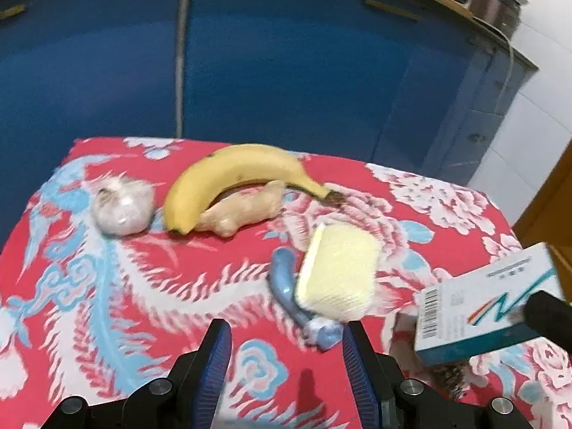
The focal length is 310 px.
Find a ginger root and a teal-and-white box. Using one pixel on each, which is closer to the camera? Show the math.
Ginger root: pixel (242, 208), depth ≈ 24.4 cm
Teal-and-white box: pixel (470, 315), depth ≈ 14.2 cm
Comparison: 14.2 < 24.4
Closer: teal-and-white box
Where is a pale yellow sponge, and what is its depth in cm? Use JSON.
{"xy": [339, 267], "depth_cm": 20.3}
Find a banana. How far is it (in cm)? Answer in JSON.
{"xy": [234, 165], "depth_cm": 26.6}
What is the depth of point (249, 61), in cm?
40.7
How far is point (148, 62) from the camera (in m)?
0.333
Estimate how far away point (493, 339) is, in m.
0.128
